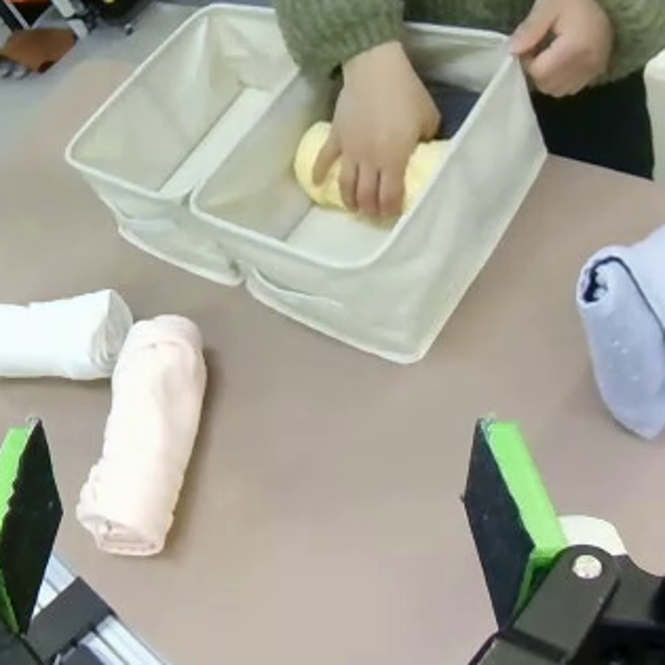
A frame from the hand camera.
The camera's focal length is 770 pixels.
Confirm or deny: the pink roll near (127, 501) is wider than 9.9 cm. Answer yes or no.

no

